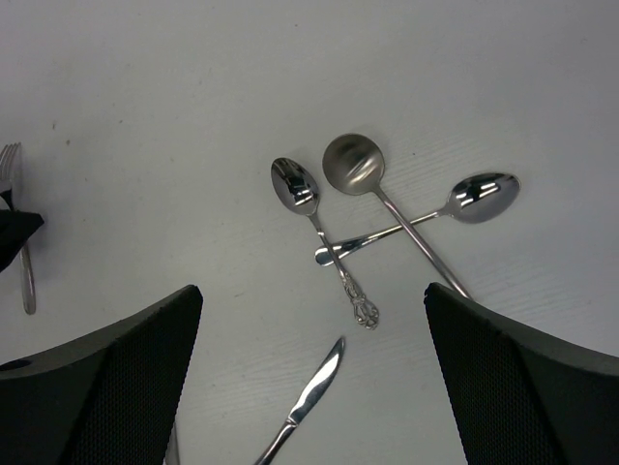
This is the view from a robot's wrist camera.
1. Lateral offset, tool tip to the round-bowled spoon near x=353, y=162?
0.03 metres to the right.
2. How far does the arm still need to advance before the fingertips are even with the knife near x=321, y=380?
Around 0.04 metres.
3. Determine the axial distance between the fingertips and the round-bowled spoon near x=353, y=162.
Around 0.16 metres.
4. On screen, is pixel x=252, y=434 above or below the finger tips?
Below.
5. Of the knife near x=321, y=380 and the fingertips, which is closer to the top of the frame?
The fingertips.
